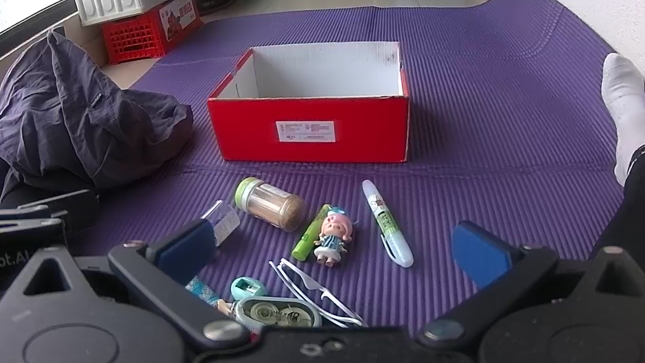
How long is the toothpick jar, as best you can tell? Not visible? Then just say 'n/a'. Answer: 9.1 centimetres
Where in the image do you see the teal sharpener, and how far from the camera (in centimetres)? Not visible? Then just say 'n/a'. Answer: (249, 287), 35.1 centimetres
Find the correction tape. Give the pixel, then the depth in centimetres. Not visible? Then just say 'n/a'. Answer: (279, 315), 32.0 centimetres
Find a white pen and give the pixel. Not visible? Then just say 'n/a'. Answer: (386, 227)
